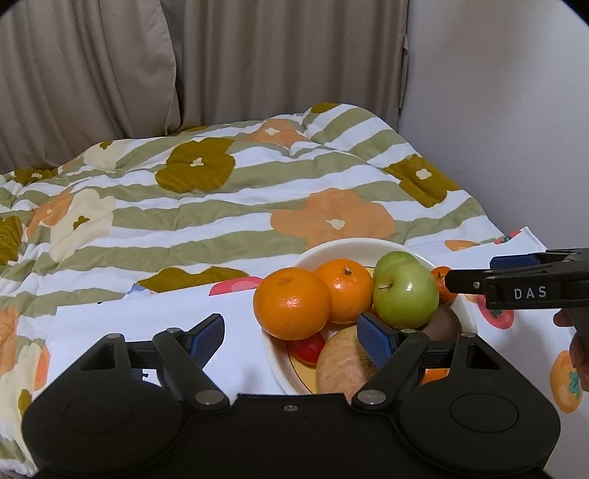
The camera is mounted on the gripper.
Does the large orange at (291, 300) measure less than 12 cm from side to side? Return a boolean.
true
